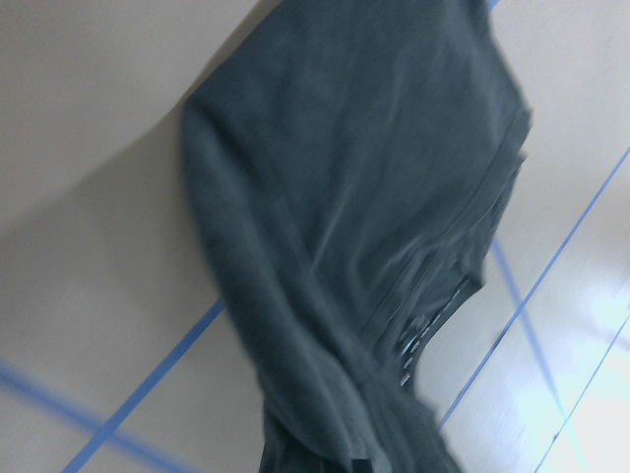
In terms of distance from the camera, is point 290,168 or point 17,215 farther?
point 290,168

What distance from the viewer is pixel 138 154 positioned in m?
0.286

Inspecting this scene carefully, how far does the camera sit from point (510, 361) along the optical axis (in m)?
0.636

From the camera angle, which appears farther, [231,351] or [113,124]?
[231,351]

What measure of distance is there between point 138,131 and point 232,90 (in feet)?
0.217

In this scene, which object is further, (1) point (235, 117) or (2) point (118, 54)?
(1) point (235, 117)

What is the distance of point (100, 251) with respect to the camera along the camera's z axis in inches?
11.35

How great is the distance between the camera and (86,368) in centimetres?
30.2

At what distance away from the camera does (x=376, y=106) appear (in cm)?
37.4

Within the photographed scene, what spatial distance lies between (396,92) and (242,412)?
11.68 inches

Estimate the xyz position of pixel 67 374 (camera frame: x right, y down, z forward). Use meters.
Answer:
(-0.160, 0.088, 0.296)

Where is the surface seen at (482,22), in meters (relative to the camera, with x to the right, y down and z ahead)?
(0.158, -0.204, 0.431)

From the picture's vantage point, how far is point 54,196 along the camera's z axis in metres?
0.266

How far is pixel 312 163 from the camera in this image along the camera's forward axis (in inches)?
13.67

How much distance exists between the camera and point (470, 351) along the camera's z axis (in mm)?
569

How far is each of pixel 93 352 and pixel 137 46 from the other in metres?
0.196

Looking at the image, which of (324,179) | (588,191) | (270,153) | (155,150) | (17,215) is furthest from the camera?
(588,191)

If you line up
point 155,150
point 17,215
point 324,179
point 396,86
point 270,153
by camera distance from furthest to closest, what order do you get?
point 396,86 > point 324,179 > point 270,153 > point 155,150 > point 17,215

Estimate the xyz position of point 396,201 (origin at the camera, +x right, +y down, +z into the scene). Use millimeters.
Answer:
(73, -34, 413)

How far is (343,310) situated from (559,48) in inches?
15.84

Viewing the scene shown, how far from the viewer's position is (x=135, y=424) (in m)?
0.328

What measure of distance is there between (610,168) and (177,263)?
0.673m

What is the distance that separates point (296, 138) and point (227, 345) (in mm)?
166
